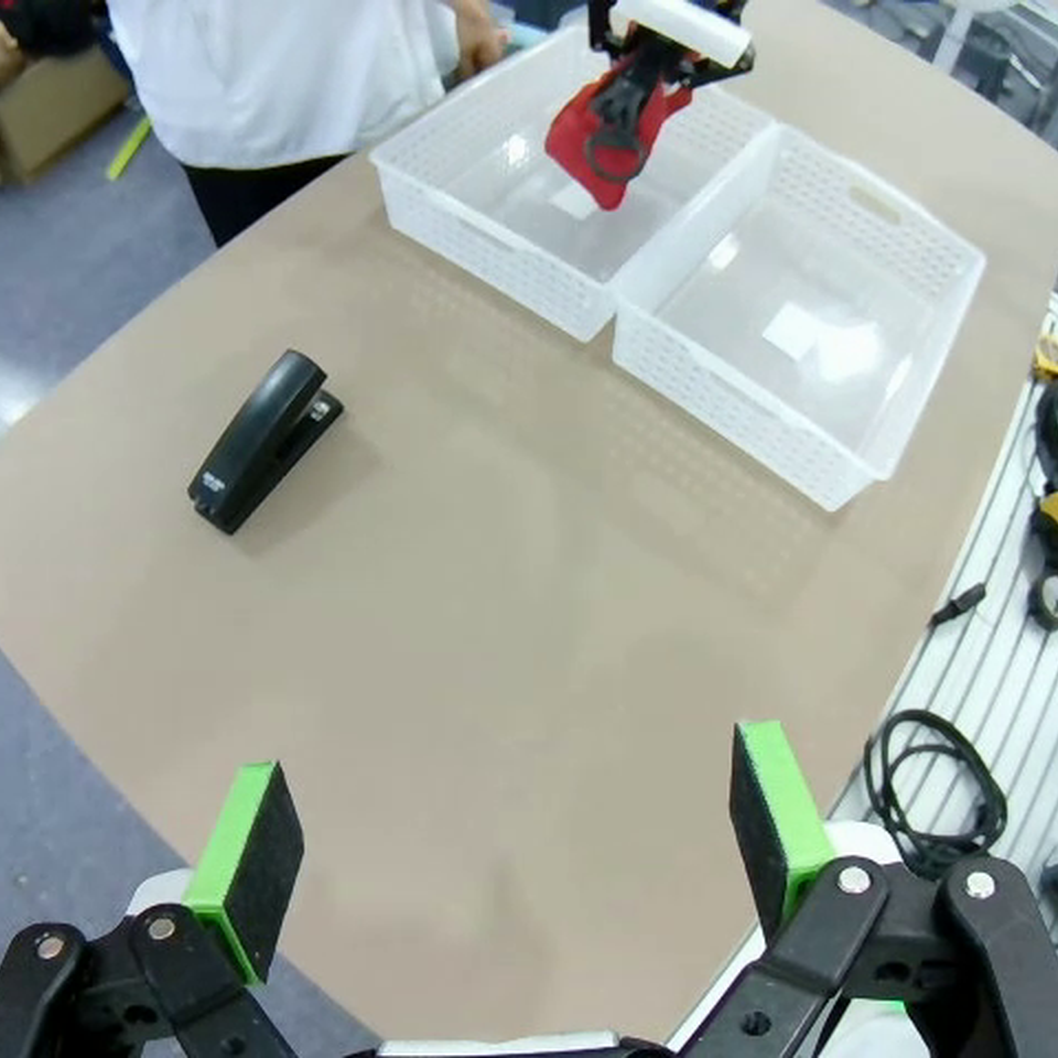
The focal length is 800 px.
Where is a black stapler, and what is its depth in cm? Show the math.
Location: (287, 408)
Opposite edges: (201, 512), (322, 371)
Apparent span = √((322 − 201)² + (512 − 371)²) = 186 px
Actual span ≈ 11.6 cm
Depth = focal length × actual span / apparent span = 800 × 11.6 / 186 = 49.9 cm
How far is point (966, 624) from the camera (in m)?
0.615
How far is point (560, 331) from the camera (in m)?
0.572
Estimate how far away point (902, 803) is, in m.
0.554
